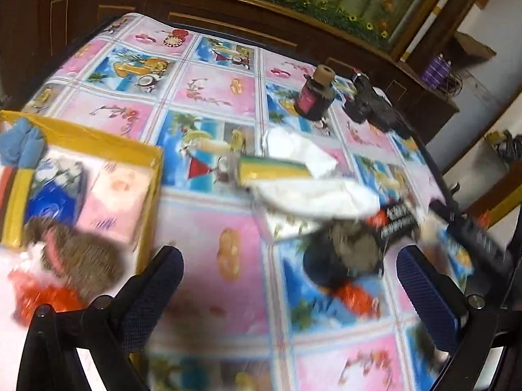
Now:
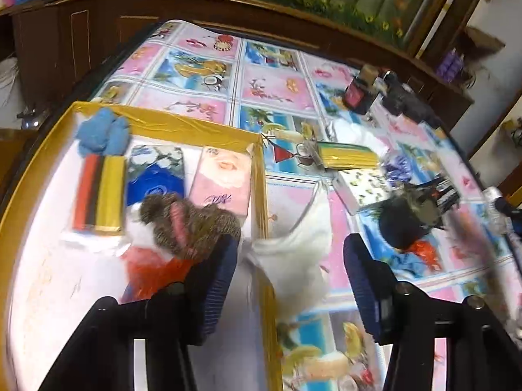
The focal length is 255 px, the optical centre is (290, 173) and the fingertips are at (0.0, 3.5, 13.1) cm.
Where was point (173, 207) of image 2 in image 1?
[48, 232]
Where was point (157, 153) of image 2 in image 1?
[57, 168]
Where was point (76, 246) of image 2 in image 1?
out of view
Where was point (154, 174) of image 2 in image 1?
[50, 192]
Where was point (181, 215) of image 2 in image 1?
[55, 241]
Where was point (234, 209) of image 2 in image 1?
[117, 236]
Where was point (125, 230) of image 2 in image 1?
[25, 247]
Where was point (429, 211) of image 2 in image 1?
[366, 250]
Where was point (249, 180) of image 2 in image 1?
[142, 203]
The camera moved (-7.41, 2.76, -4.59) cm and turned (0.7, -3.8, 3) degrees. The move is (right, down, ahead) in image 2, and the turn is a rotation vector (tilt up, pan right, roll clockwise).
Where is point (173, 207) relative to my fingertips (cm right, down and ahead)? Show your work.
In image 1: (48, 232)
Lens distortion: too large to triangulate
Estimated depth ~ 17.1 cm
Right of the camera ~ -8.6 cm
Down from the camera ~ 2.4 cm
From the fingertips = (right, down, depth) - fingertips = (-8.6, 2.4, 17.1) - (0.0, 3.5, 13.1) = (-8.6, -1.1, 4.0) cm
If I closed now, would that point be between the fingertips? no
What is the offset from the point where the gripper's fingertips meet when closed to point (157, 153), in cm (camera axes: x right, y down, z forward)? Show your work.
In image 1: (57, 168)
Lens distortion: too large to triangulate
Estimated depth ~ 21.8 cm
Right of the camera ~ -12.6 cm
Down from the camera ~ -2.0 cm
From the fingertips = (right, down, depth) - fingertips = (-12.6, -2.0, 21.8) - (0.0, 3.5, 13.1) = (-12.6, -5.5, 8.7) cm
If I closed now, would that point be between the fingertips? no
